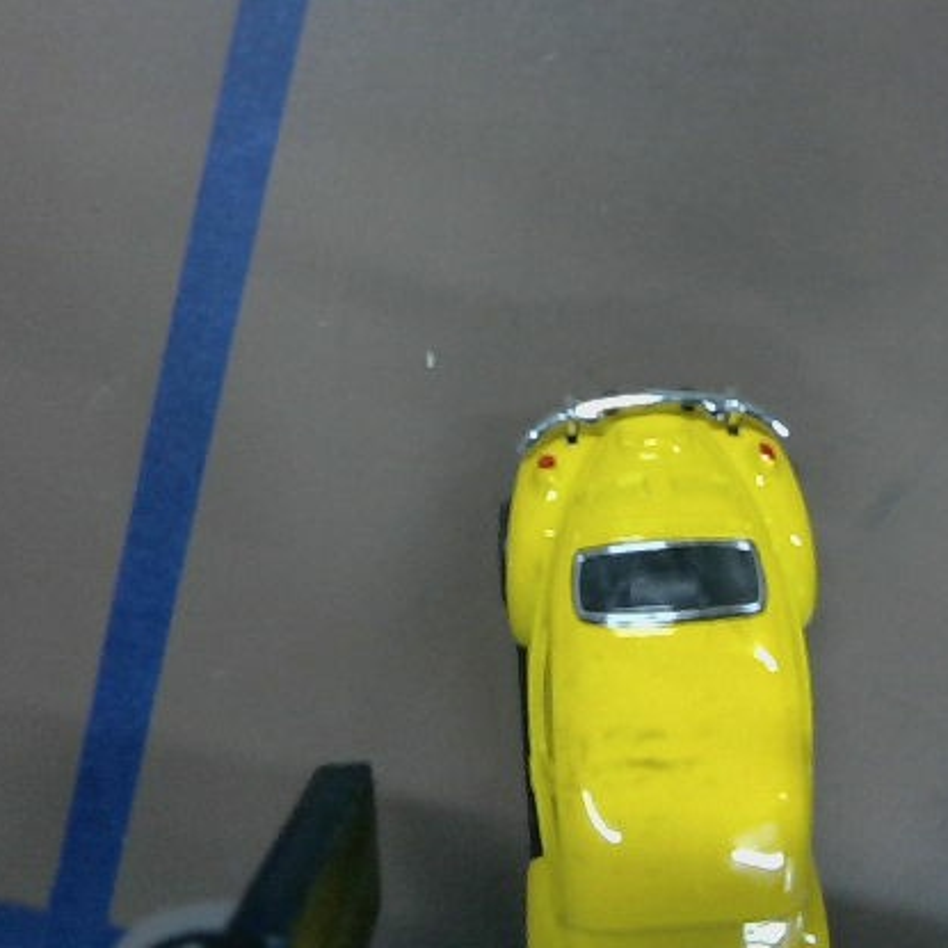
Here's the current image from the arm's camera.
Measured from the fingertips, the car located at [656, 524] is 4 cm away.
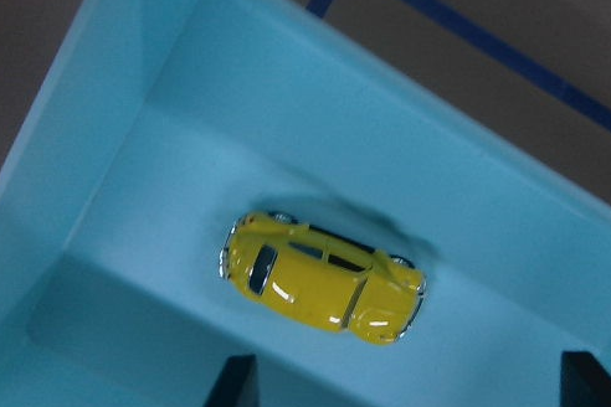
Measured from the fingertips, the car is 13 cm away.
